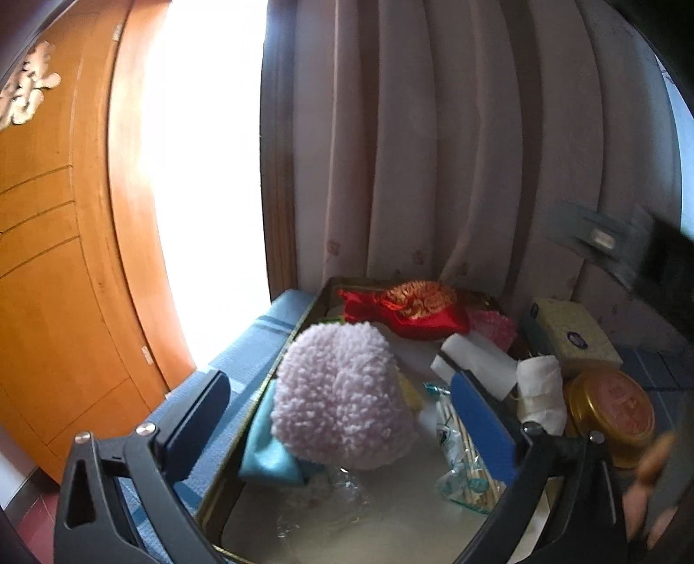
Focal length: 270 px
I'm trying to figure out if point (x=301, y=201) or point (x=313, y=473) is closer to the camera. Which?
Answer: point (x=313, y=473)
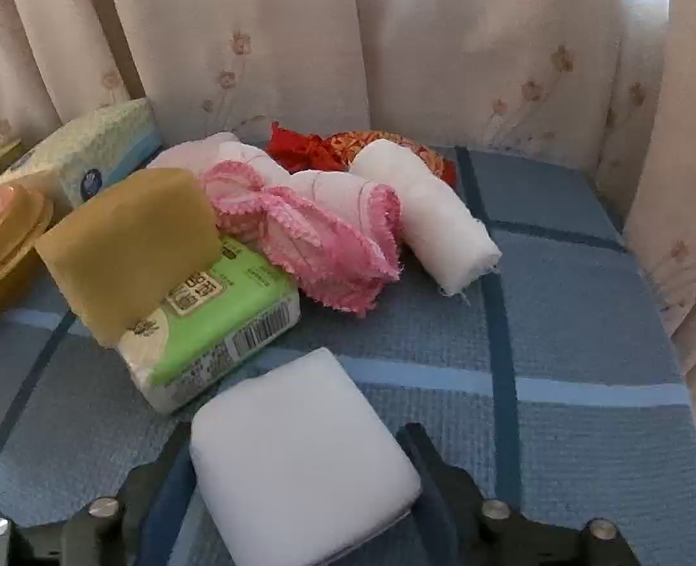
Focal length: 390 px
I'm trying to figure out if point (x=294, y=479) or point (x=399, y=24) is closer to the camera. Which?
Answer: point (x=294, y=479)
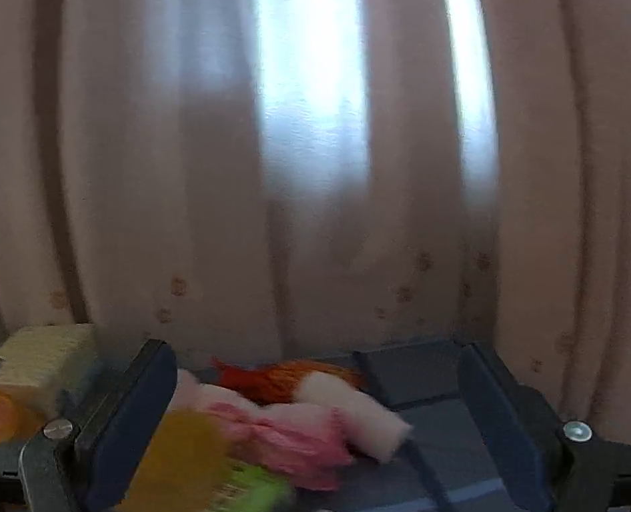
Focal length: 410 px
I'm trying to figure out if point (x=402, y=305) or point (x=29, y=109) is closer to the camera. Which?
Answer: point (x=29, y=109)
